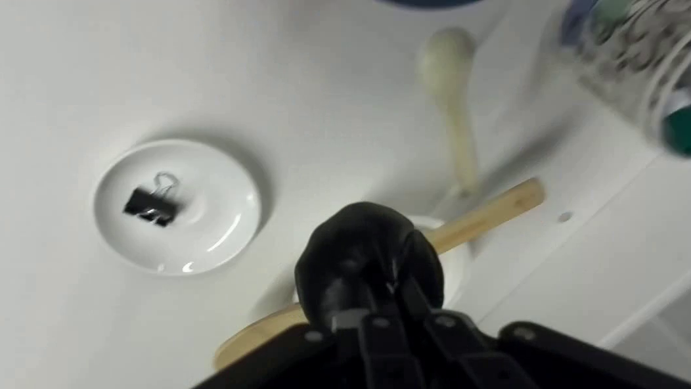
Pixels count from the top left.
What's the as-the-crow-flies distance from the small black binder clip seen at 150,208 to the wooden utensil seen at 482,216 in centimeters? 26.4 cm
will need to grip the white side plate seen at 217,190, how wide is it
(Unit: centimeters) 12.6 cm
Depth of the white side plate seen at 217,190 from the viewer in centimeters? 37.5 cm
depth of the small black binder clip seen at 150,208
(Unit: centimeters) 36.4 cm
